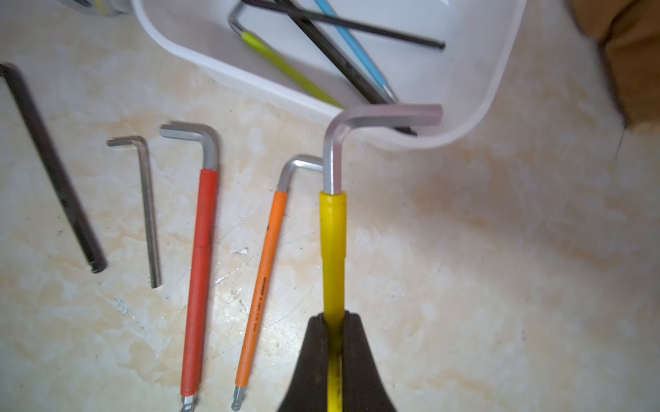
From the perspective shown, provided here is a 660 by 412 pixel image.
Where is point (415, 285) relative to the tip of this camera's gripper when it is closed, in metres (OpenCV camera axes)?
(0.074, 0.018, 0.111)

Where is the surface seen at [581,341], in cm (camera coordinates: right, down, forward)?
(22.1, 11.5, 20.4)

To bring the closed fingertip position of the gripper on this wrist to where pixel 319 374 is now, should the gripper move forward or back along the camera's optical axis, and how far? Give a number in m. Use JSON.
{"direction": "back", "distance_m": 0.029}

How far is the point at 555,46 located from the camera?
21.7 cm

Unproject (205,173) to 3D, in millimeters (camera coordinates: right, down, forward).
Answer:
(-108, -24, 199)

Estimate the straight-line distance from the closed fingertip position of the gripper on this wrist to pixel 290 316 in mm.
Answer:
125

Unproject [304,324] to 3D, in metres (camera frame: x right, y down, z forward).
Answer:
(-0.023, 0.101, 0.206)

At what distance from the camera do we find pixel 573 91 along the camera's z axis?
0.215 m

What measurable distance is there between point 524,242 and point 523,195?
0.129ft

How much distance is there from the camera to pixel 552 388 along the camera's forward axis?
0.665ft

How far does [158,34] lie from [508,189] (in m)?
0.296

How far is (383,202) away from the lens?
210 mm

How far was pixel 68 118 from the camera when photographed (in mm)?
213

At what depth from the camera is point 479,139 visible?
0.698ft

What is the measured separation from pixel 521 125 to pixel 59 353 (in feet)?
1.509

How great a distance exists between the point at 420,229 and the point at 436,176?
0.154 ft

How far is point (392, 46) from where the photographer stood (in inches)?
8.57

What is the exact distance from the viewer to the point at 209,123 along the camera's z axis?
0.213 meters

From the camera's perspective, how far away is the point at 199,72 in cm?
21.6

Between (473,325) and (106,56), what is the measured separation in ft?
1.336

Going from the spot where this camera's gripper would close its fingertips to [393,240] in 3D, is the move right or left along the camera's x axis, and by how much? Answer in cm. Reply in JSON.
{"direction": "right", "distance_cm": 5.5}

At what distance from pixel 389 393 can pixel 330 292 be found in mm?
179
